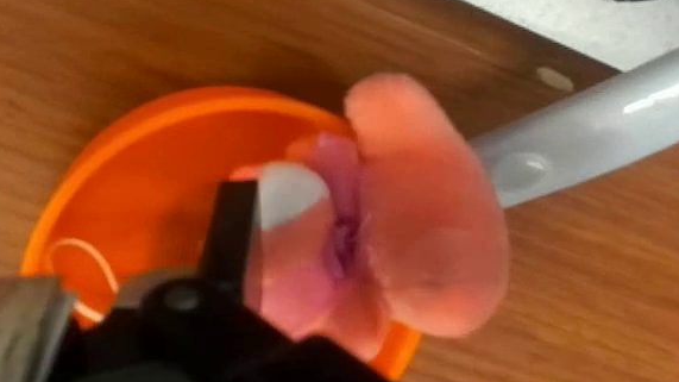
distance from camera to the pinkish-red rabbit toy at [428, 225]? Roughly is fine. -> Roughly 167 mm.
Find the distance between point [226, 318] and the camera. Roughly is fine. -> Roughly 115 mm.
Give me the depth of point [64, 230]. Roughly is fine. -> Roughly 199 mm.
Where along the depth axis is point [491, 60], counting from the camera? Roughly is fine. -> Roughly 211 mm.
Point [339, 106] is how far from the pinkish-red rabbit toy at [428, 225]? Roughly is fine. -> Roughly 53 mm.
